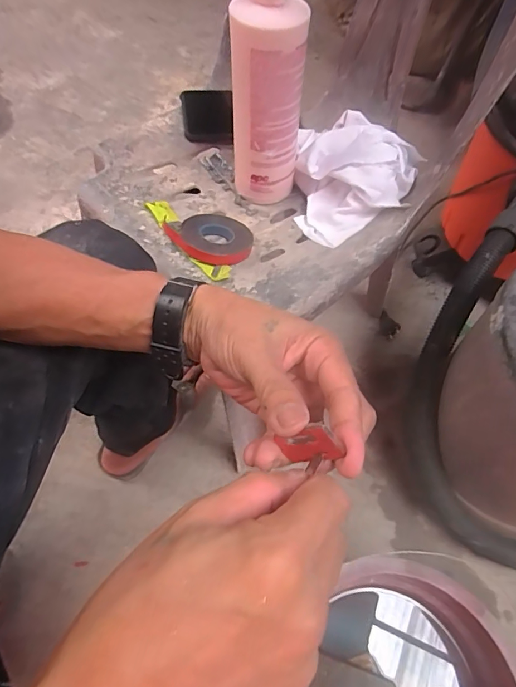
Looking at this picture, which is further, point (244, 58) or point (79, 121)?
point (79, 121)

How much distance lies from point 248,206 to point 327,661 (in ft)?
1.818

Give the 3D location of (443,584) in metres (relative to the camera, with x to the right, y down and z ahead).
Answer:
(0.208, 0.267, 0.498)

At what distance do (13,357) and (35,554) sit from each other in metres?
0.462

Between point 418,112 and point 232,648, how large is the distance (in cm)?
145.9

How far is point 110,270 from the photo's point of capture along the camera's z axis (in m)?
0.332

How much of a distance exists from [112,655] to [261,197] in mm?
502

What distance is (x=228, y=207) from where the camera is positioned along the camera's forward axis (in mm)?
565

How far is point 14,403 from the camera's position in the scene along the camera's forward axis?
0.390m

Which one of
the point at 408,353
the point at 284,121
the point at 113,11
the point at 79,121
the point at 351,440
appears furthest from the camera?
the point at 113,11

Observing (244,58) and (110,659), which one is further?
(244,58)

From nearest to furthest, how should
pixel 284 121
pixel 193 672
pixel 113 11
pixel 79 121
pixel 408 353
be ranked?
pixel 193 672
pixel 284 121
pixel 408 353
pixel 79 121
pixel 113 11

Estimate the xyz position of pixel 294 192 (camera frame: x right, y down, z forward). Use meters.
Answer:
(0.050, -0.205, 0.582)

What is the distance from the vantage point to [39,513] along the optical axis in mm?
728

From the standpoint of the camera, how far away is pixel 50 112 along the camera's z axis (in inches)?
47.57

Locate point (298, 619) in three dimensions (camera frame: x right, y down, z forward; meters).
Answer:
(0.015, 0.097, 0.161)

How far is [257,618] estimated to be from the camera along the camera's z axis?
15.7cm

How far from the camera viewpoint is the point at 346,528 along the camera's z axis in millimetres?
744

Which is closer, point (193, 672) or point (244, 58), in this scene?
point (193, 672)

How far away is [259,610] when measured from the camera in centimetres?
15.7

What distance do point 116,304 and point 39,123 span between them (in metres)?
1.154

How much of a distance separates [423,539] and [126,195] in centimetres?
67.7

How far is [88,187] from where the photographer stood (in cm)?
53.4
